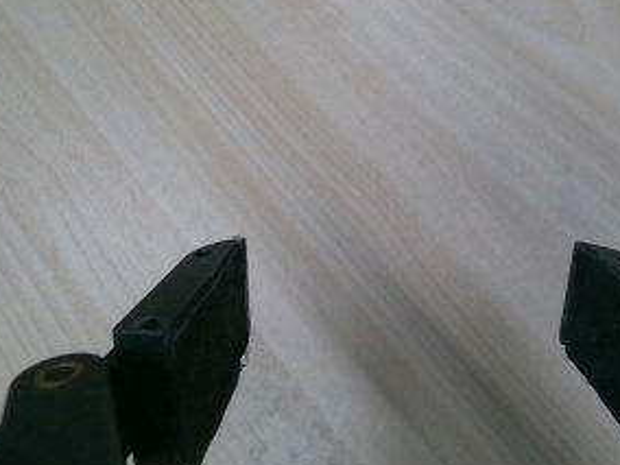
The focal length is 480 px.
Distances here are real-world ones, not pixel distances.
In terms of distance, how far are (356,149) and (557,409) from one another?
0.306 ft

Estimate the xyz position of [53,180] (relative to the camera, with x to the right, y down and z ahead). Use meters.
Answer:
(-0.084, -0.017, 0.166)

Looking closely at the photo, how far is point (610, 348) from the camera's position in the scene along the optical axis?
7.5 centimetres

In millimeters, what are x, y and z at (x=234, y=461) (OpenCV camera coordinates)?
(-21, 66, 138)

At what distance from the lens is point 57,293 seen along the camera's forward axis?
0.159 m

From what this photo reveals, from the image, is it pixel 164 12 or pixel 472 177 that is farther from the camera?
pixel 164 12

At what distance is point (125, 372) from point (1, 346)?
117mm

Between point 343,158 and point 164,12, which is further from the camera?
point 164,12

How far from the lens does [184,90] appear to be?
0.529 ft

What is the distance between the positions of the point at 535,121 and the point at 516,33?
0.095 feet

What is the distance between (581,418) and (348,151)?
3.94 inches

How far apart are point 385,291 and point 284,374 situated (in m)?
0.038

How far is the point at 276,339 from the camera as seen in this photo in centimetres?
14.1

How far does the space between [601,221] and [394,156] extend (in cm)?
6.3

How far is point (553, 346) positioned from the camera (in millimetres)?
125

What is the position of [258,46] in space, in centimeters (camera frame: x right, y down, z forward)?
(-1.6, -6.1, 15.8)

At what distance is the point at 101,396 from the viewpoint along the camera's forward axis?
6.2cm

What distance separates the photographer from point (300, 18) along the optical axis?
0.513 feet

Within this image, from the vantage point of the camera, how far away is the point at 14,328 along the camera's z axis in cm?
16.0

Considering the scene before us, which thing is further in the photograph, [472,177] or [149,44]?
[149,44]

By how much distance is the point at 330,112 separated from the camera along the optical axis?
0.149 meters
